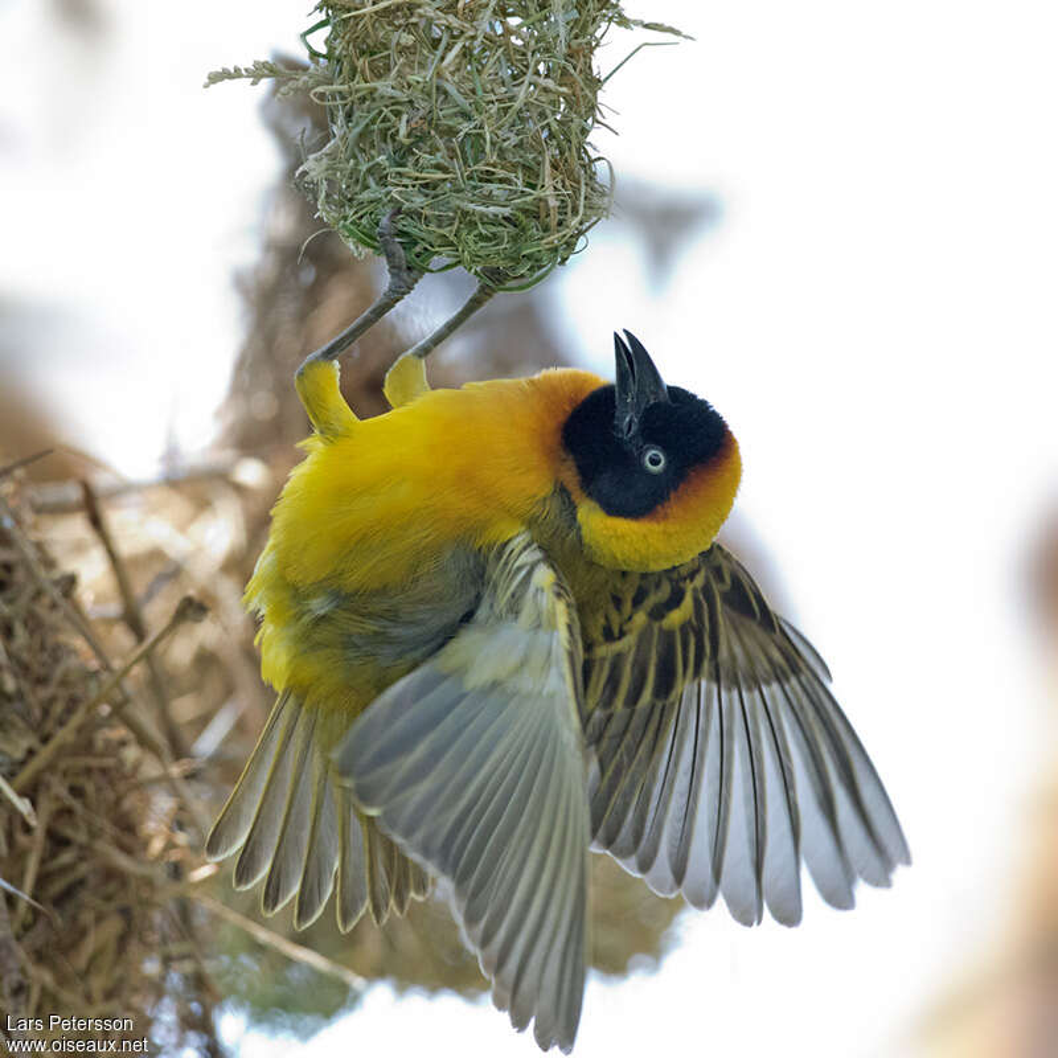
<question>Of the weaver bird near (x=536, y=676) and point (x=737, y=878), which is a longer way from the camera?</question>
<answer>Point (x=737, y=878), it's more distant.</answer>
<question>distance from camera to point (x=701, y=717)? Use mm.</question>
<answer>Maybe 303 millimeters.</answer>
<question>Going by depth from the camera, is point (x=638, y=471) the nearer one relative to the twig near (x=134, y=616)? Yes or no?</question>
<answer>yes</answer>
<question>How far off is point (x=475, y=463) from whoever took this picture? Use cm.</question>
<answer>About 26.1 centimeters.</answer>
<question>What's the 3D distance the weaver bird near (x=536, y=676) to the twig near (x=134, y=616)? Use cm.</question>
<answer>I'd say 9.7 centimeters.</answer>
